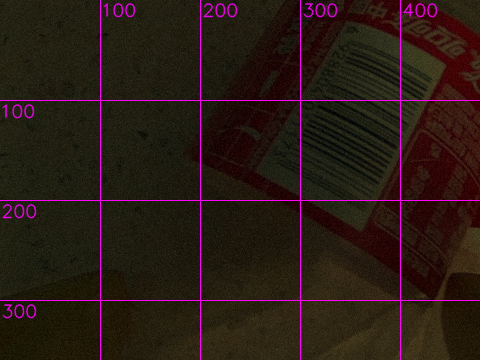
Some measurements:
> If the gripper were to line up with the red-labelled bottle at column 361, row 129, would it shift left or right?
Right
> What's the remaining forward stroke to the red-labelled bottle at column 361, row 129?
0.3 inches
